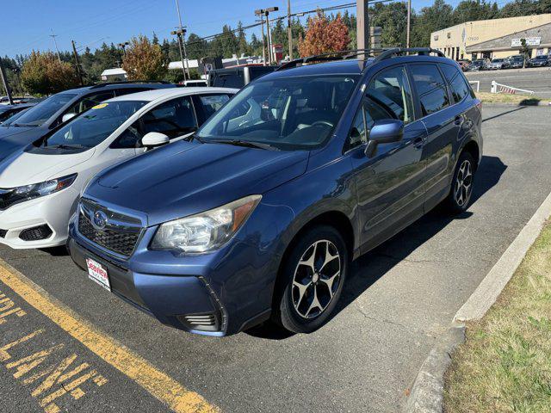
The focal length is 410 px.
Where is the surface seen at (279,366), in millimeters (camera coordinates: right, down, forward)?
(25, 1037, 2686)

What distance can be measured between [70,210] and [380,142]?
10.2ft

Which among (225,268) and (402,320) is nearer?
(225,268)

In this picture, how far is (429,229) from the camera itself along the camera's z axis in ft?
15.5

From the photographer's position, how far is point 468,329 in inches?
109

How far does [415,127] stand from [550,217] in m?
2.11

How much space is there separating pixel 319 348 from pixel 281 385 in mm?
431

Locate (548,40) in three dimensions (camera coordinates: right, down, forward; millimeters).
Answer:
(44650, -27212, 67562)

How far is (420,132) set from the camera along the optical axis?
12.5ft

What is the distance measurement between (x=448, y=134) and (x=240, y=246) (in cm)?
294

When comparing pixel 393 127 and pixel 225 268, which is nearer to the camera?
pixel 225 268

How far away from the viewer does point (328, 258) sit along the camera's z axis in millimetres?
2982

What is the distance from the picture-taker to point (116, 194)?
110 inches

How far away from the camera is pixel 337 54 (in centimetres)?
461

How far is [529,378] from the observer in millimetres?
2273

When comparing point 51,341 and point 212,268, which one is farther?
point 51,341

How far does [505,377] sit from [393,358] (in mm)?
646

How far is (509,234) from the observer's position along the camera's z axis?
4465mm

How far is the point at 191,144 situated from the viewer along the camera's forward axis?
366 cm

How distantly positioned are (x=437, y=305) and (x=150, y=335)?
2225mm

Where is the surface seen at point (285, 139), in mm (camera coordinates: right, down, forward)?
(77, -521, 3229)
